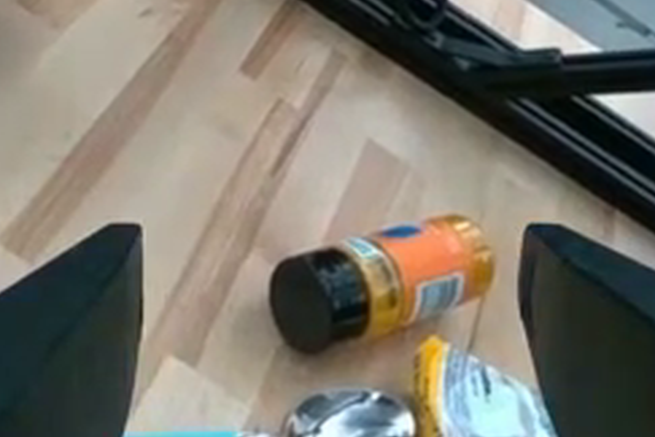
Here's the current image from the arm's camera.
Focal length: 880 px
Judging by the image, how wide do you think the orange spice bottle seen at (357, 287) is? 44 millimeters
